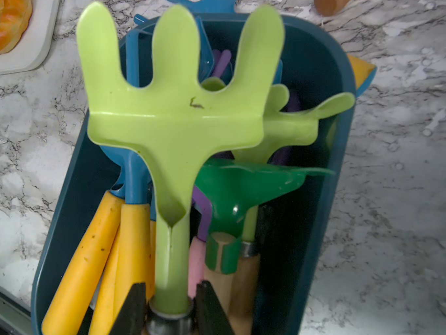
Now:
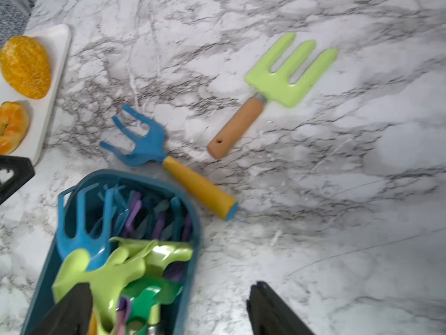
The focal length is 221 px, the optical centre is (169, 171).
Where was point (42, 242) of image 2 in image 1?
[60, 154]
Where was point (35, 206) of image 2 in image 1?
[47, 113]
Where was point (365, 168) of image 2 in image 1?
out of view
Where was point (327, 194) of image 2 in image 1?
out of view
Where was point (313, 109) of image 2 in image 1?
out of view
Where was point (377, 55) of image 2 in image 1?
out of view
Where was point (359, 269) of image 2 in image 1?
out of view
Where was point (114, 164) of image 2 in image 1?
hidden
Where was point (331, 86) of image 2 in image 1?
out of view
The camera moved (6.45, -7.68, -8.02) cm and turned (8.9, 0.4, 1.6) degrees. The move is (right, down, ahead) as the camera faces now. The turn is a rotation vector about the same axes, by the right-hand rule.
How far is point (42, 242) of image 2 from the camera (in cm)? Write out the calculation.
Same point in image 1: (60, 154)
Lens distortion: small, but non-square pixels can throw off triangulation
Depth by eye: about 34.8 cm
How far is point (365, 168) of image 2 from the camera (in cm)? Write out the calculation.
Same point in image 1: out of view, so can't triangulate
Depth by eye: about 22.3 cm
